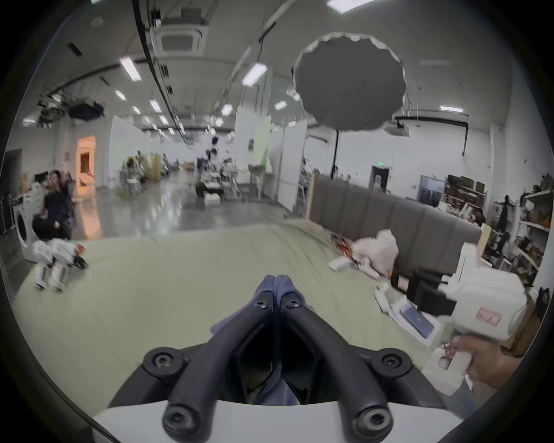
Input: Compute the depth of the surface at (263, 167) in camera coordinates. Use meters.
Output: 3.726
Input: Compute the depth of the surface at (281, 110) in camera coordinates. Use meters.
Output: 5.976
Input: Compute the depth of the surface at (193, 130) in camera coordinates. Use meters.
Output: 5.862
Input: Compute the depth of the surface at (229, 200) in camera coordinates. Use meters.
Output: 3.729
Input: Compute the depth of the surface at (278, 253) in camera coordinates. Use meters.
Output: 0.759
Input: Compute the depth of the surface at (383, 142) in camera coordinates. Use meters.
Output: 5.782
